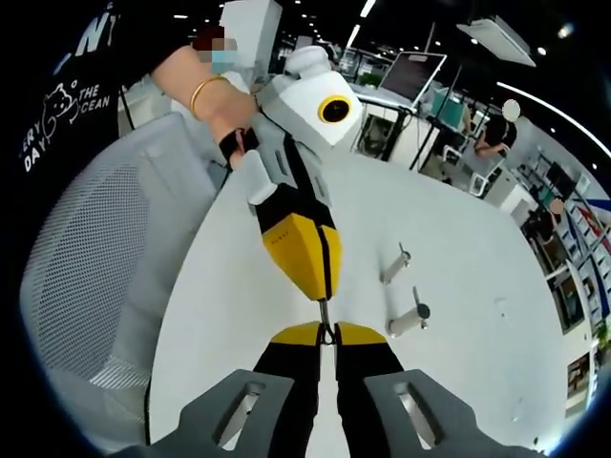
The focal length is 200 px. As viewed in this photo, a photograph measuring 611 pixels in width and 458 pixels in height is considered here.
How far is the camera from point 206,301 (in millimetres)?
197

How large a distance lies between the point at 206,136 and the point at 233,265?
734mm

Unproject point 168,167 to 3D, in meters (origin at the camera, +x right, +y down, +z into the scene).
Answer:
(-0.222, -0.096, 0.227)

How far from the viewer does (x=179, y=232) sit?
0.27 meters

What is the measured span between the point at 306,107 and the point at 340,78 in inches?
1.31

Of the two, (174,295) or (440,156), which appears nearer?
(174,295)

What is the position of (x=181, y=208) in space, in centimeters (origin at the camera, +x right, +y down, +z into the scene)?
(-21.6, -3.8, 26.5)

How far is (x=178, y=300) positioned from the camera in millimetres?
186

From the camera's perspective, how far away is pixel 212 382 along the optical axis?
5.50 inches

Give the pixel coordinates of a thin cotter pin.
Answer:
[325,316]

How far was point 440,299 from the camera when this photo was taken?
0.884ft

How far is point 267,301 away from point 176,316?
4.50 inches

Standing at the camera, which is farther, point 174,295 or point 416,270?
point 416,270

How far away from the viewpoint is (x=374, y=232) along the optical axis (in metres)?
0.34

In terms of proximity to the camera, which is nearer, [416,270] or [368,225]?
[416,270]

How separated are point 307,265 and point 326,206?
62 millimetres

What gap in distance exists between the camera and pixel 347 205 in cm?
36.8

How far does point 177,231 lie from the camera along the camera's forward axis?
0.856ft
